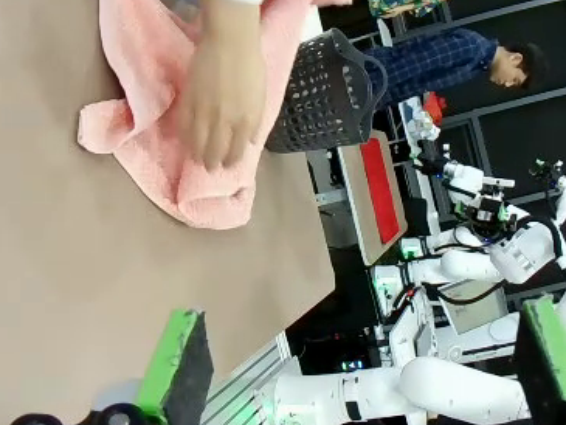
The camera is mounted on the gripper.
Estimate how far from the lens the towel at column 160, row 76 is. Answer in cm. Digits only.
73.7
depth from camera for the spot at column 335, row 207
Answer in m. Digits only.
2.228
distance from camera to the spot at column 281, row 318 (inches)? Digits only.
39.5
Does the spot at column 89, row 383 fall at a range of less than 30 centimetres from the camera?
No
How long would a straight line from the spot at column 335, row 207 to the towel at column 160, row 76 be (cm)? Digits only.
154.6
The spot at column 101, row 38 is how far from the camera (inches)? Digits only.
26.2
